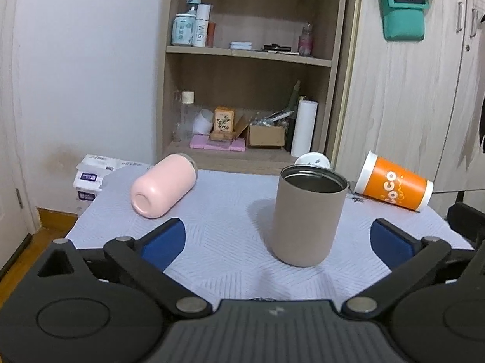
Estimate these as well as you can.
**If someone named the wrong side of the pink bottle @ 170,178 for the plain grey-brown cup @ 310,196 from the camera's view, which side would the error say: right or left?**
left

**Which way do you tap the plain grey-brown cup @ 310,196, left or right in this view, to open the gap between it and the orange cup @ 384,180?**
left

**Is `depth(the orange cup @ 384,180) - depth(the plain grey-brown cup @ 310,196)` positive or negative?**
positive

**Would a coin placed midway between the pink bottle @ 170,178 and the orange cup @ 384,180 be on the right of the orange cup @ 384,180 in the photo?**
no

